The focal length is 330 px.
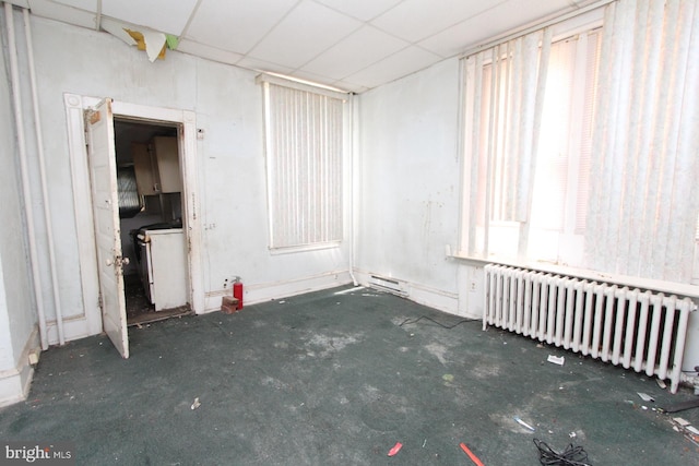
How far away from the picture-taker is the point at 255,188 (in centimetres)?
405

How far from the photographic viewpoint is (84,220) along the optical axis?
9.95ft

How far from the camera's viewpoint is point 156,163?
4641mm

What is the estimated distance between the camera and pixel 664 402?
214 cm

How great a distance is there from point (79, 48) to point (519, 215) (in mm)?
4289

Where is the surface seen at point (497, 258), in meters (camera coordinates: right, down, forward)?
(1.49, 0.25, 3.29)

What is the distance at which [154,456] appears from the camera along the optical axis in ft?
5.61

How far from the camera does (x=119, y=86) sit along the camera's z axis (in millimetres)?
3133

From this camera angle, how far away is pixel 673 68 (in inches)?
87.5

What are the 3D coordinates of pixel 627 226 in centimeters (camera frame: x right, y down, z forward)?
(210, -5, 246)

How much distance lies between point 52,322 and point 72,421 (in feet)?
4.64

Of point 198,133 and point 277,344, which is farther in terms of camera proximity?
point 198,133

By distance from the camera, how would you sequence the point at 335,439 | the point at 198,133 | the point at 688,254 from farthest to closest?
the point at 198,133 → the point at 688,254 → the point at 335,439

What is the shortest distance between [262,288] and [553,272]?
10.6 feet

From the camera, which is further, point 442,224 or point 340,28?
point 442,224

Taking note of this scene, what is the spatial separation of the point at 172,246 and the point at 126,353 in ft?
4.58

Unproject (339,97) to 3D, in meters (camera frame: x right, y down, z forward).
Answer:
(-0.15, -1.92, 4.63)

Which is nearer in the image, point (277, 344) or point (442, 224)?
point (277, 344)

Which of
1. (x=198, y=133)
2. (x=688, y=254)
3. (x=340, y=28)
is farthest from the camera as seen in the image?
(x=198, y=133)

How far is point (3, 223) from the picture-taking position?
7.39ft

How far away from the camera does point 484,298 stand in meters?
3.25

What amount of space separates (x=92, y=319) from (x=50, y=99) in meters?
2.01

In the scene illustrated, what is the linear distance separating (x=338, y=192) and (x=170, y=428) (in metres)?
3.48
